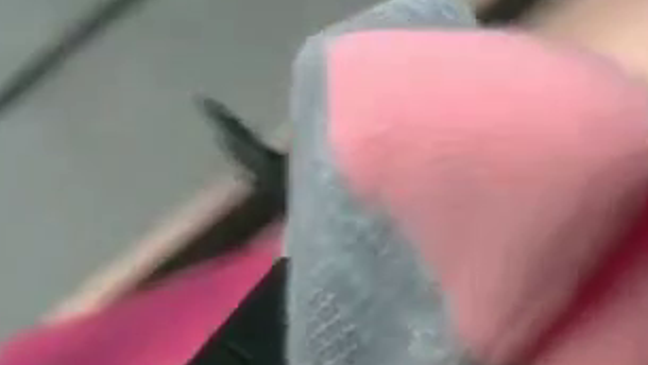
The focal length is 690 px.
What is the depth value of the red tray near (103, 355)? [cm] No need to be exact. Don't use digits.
thirty centimetres
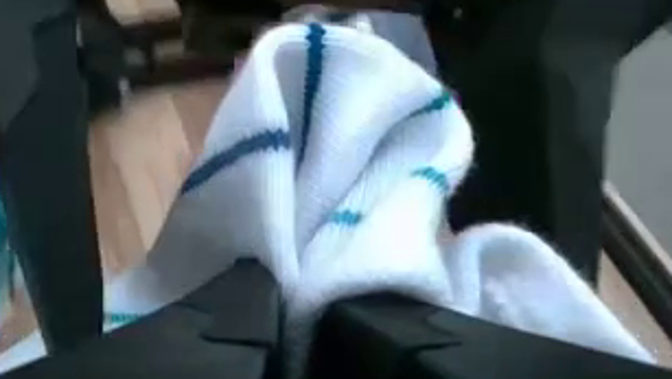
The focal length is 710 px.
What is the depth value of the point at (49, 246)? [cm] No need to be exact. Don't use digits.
ten centimetres
